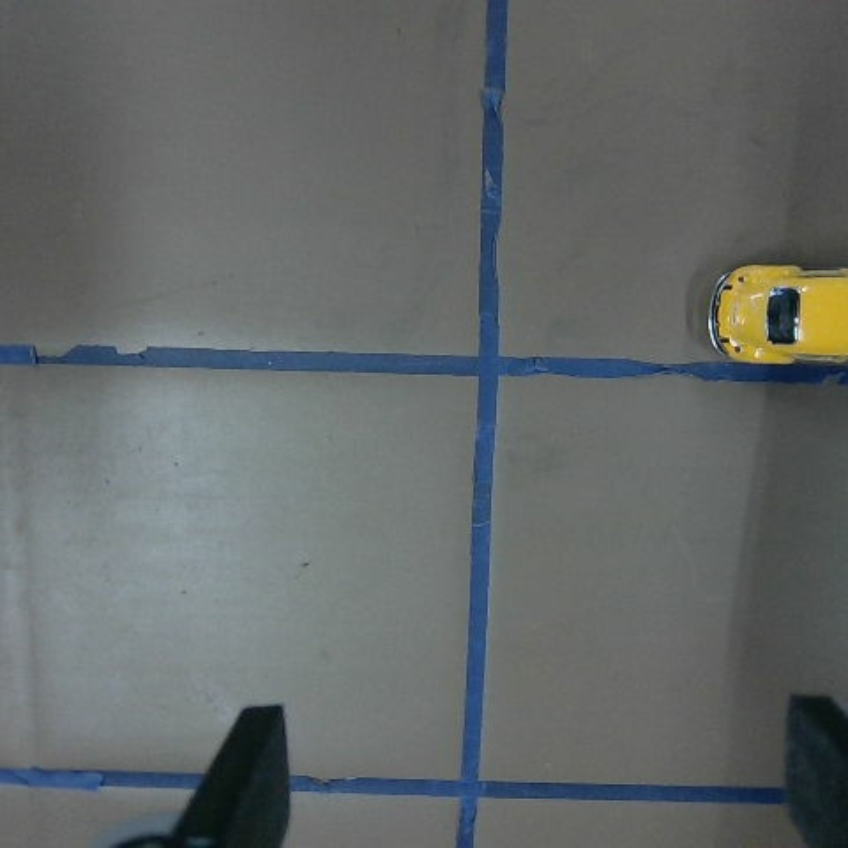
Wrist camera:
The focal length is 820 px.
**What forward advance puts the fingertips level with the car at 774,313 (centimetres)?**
~23.8 centimetres

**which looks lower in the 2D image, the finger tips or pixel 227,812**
Pixel 227,812

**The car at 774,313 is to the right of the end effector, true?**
Yes

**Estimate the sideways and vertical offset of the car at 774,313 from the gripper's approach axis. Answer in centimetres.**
Right: 13.2 centimetres and up: 8.9 centimetres

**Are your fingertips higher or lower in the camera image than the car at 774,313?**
Lower

